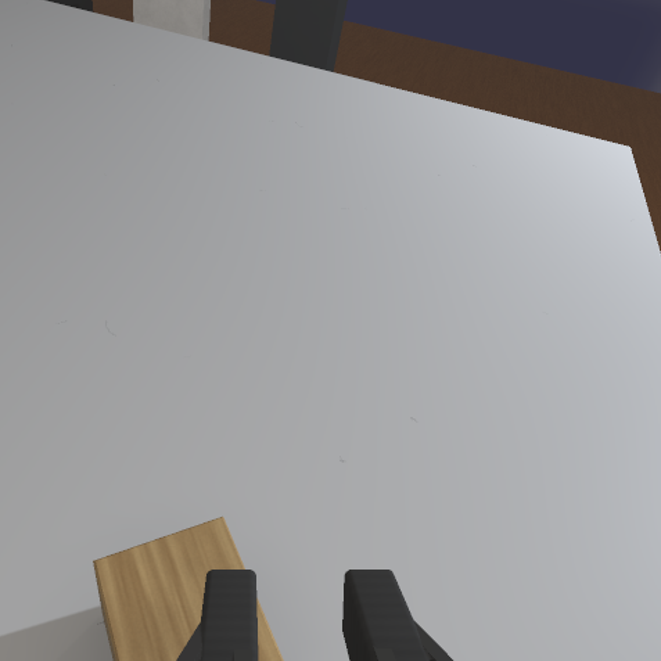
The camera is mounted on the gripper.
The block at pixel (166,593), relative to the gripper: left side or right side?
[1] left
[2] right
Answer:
1
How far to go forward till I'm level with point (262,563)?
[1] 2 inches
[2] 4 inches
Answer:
2
